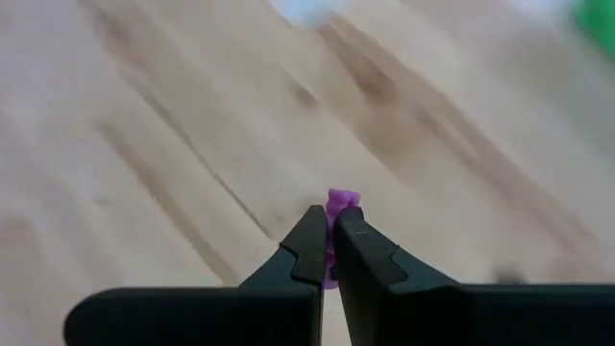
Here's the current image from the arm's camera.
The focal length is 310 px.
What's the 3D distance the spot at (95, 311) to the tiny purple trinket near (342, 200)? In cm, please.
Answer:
8.0 centimetres
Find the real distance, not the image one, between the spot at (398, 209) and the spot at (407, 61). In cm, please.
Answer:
9.6 centimetres
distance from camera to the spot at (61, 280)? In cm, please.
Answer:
22.8 centimetres
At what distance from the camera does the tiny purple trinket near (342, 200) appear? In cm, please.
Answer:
10.6 centimetres
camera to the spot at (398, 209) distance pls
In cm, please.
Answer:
19.6 centimetres
